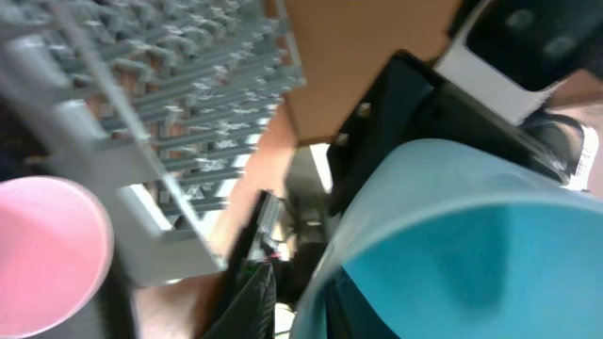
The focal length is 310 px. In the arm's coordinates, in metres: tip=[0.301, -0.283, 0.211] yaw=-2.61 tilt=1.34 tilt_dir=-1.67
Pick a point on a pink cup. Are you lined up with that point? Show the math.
Pink cup: at (55, 224)
Spot straight below the gripper: left of the picture
Gap right in the picture ≈ 0.018 m
Gap up in the picture ≈ 0.037 m
Picture right, in the arm's axes = (cos(yaw), sin(yaw)) = (cos(-2.61), sin(-2.61)) = (-0.862, -0.507)
Picture up, in the arm's axes = (-sin(yaw), cos(yaw)) = (0.507, -0.862)
Move = gap right × picture right + gap up × picture up = 0.018 × (-0.862, -0.507) + 0.037 × (0.507, -0.862) = (0.003, -0.041) m
Goal = tip + move = (0.301, -0.283) + (0.003, -0.041) = (0.304, -0.324) m
Length of the move = √(0.003² + (-0.041)²) = 0.041 m
Lined up (within 0.02 m)? 0.041 ≥ 0.02, so no
